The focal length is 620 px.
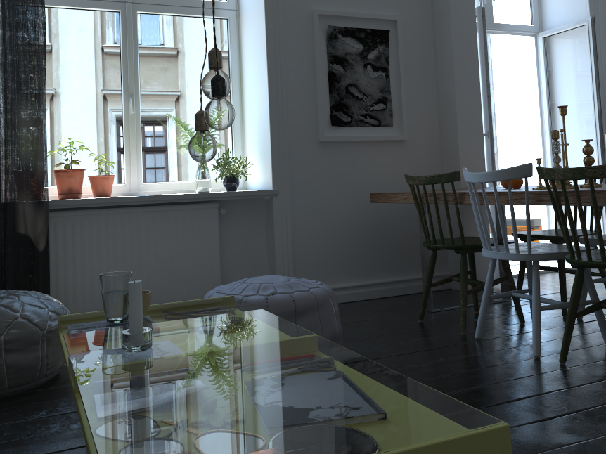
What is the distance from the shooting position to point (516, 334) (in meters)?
3.21

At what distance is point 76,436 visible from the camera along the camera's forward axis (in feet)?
6.93

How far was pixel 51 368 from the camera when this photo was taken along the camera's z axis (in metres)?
2.65

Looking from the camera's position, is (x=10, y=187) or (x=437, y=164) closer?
(x=10, y=187)

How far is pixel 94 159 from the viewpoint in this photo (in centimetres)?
373

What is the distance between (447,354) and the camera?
9.50ft

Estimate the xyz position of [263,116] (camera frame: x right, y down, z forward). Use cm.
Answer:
(-26, -72, 400)

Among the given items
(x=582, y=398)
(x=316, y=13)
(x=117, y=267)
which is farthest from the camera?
(x=316, y=13)

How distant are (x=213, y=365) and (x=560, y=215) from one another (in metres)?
6.50

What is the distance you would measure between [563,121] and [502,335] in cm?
110

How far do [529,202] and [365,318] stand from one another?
1296 mm

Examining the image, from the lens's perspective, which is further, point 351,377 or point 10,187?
point 351,377

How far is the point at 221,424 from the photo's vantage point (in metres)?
9.11

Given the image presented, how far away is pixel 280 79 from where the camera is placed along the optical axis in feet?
12.9

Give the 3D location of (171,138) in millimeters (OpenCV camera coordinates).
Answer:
(-900, -605, 4166)

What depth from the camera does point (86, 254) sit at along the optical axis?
3.54 m

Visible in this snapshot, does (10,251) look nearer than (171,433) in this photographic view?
Yes

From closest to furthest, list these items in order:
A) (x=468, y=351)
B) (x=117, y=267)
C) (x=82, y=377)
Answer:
(x=468, y=351), (x=117, y=267), (x=82, y=377)

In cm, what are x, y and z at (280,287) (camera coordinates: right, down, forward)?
(-10, 25, 262)

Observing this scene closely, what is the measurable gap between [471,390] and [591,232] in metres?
1.72

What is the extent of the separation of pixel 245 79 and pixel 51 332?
2318 millimetres

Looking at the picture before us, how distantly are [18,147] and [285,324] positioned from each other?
15.1 ft

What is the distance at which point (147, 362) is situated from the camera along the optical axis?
27.8 feet
